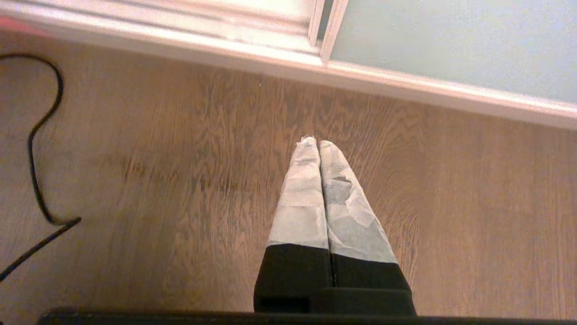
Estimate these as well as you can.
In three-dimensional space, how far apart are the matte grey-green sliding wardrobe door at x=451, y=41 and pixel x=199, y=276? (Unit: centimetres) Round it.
approximately 67 cm
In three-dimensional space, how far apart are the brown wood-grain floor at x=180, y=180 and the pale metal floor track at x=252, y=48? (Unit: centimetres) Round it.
approximately 33 cm
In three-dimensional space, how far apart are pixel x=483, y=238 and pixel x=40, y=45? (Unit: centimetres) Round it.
approximately 114 cm
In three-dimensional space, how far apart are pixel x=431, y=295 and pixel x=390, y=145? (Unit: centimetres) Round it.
approximately 35 cm
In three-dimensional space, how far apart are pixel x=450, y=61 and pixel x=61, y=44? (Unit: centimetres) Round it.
approximately 87 cm
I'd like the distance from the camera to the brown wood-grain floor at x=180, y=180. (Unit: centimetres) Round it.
approximately 65 cm
